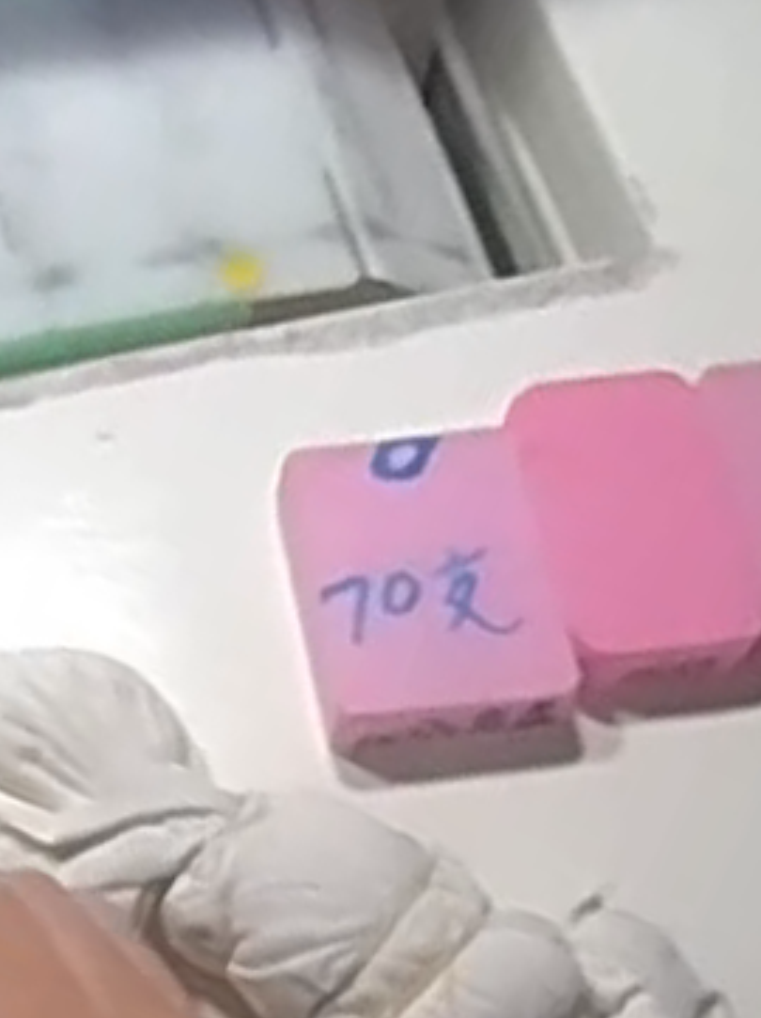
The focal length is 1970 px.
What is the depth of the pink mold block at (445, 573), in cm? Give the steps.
Edges: (397, 436), (462, 739)
Real size ≈ 6.9 cm
Apparent size = √((462 − 397)² + (739 − 436)²) = 310 px
Distance from the camera = focal length × real size / apparent size = 1970 × 6.9 / 310 = 43.8 cm
